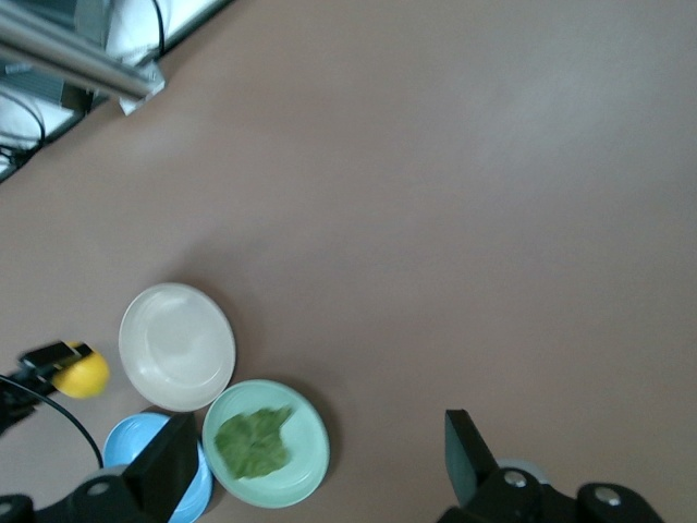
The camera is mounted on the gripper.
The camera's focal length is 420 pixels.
Along the viewing direction, how far away is the surface at (x=467, y=428)?
A: 13.1 centimetres
B: 8.4 centimetres
Answer: A
Along the viewing direction, how far away is the surface at (x=344, y=339)?
A: 42.1 centimetres
B: 87.1 centimetres
C: 60.6 centimetres
Answer: C
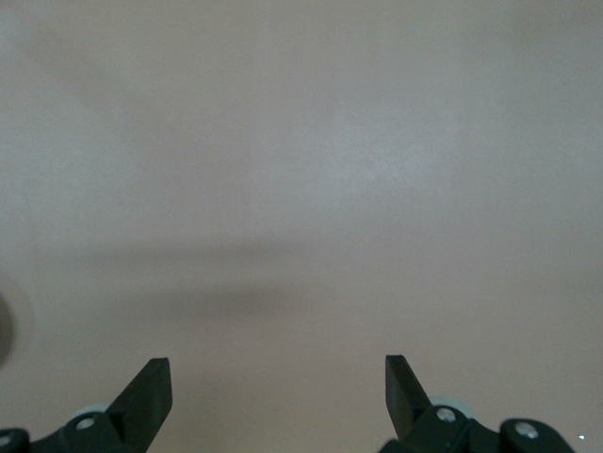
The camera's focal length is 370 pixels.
Along the viewing direction, how far away is the surface at (x=437, y=92)?
A: 225.5 centimetres
B: 114.3 centimetres
C: 57.9 centimetres
Answer: C
Along the viewing direction, how far away is the surface at (x=313, y=124)?
A: 58.7 centimetres
B: 22.1 centimetres
C: 13.6 centimetres
D: 36.0 centimetres
Answer: A
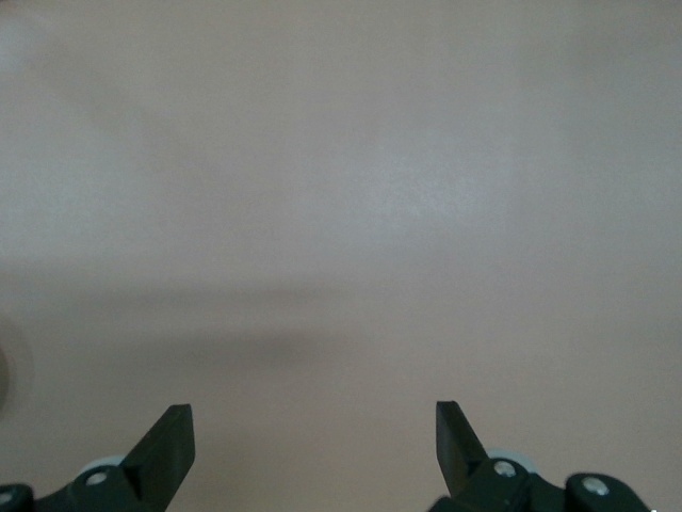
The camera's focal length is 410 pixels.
Along the viewing direction, how far away is the surface at (x=350, y=141)?
A: 59.4 centimetres
B: 128.9 centimetres
C: 27.4 centimetres
Answer: A
Along the viewing direction, how far away is the surface at (x=648, y=426)?
A: 117.9 centimetres
B: 32.6 centimetres
C: 62.0 centimetres
Answer: C
